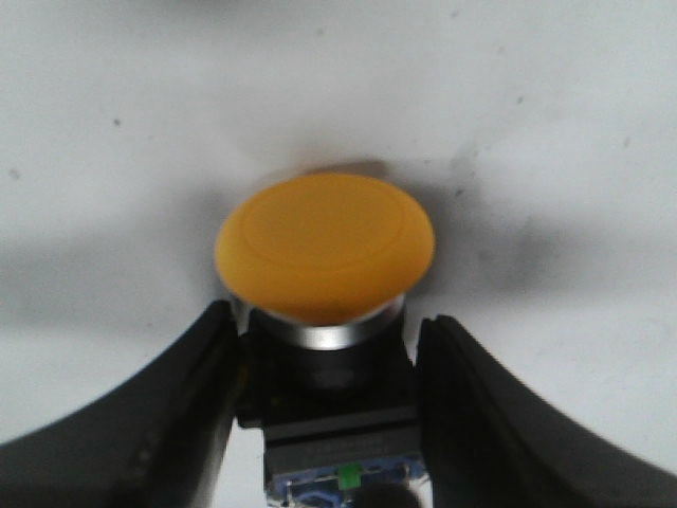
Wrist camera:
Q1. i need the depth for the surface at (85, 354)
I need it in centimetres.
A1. 12.1

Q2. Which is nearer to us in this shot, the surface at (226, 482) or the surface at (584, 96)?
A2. surface at (584, 96)

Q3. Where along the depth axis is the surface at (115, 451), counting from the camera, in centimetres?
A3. 6.5

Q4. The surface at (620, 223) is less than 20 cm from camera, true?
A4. yes

